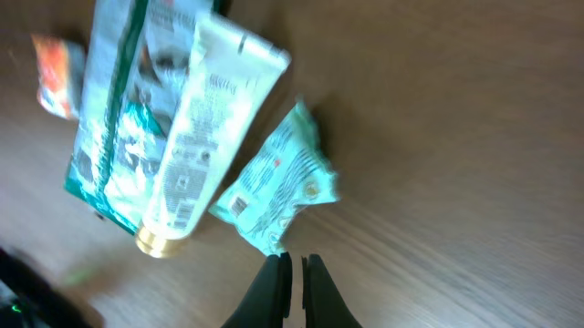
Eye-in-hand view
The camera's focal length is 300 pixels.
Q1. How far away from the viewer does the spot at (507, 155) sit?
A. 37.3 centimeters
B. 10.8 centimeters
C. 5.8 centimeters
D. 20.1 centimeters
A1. D.

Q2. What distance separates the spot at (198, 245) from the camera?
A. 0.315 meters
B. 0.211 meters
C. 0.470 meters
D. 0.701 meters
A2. A.

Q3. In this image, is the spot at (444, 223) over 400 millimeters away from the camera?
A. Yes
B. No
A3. B.

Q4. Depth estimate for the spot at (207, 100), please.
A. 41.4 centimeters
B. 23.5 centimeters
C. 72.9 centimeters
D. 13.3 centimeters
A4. B.

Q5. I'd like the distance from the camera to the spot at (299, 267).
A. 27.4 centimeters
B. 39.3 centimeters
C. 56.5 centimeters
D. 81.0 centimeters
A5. A.

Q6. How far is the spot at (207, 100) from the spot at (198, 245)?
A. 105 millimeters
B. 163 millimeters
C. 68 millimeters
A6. B.

